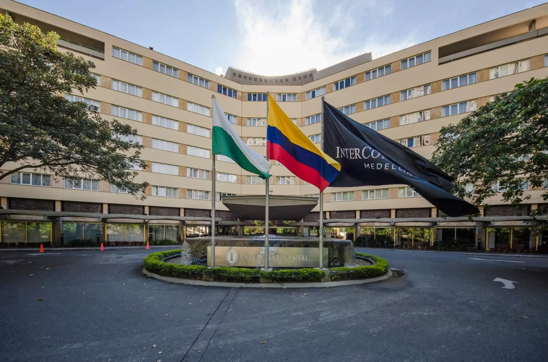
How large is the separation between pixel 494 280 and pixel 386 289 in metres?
5.26

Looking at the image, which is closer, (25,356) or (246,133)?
(25,356)

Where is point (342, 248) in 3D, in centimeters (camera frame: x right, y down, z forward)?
(291, 287, 1197)

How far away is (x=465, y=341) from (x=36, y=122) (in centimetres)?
1829

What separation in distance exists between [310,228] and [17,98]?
111 ft

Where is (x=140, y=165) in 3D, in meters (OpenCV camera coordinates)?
(-9.86, -1.13, 20.88)

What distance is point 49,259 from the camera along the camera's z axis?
1611cm

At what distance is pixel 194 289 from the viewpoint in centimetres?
891

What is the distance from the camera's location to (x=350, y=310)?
6.93 metres

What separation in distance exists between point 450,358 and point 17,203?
34852 millimetres

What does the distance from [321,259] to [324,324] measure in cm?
418

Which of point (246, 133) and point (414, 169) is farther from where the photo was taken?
point (246, 133)

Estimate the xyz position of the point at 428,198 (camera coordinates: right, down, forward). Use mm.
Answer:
(4225, 471, 7684)

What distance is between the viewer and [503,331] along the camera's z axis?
5.74 meters

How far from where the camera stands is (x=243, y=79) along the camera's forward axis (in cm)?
4469

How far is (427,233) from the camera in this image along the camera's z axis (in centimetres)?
3038

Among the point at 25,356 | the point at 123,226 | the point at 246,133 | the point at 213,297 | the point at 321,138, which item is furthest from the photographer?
the point at 246,133

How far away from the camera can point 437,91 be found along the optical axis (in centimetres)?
3056

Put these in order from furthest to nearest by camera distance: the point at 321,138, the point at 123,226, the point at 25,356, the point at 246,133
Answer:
the point at 246,133, the point at 123,226, the point at 321,138, the point at 25,356

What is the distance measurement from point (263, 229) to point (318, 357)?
33.7 meters

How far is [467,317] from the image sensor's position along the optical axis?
6.57 meters

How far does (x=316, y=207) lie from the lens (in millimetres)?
38250
